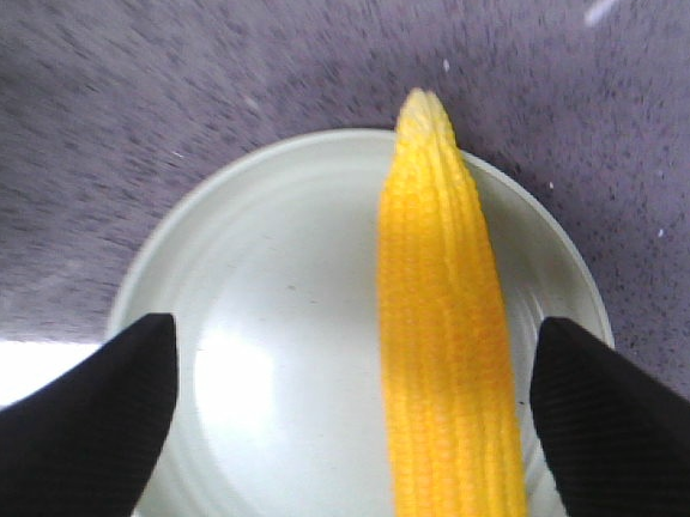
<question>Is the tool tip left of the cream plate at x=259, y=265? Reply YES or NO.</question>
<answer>NO</answer>
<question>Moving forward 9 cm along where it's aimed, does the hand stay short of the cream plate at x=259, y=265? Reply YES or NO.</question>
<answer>YES</answer>
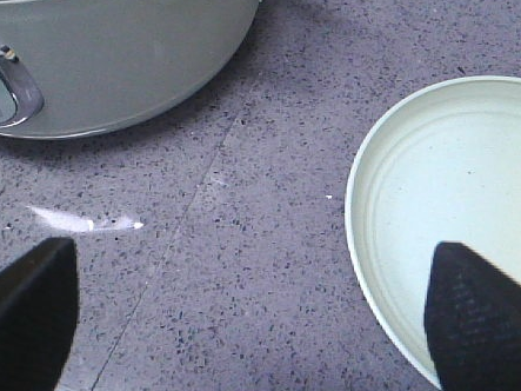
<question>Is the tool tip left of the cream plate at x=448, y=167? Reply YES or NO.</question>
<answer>YES</answer>
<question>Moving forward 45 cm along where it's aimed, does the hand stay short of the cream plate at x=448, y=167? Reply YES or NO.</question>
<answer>NO</answer>
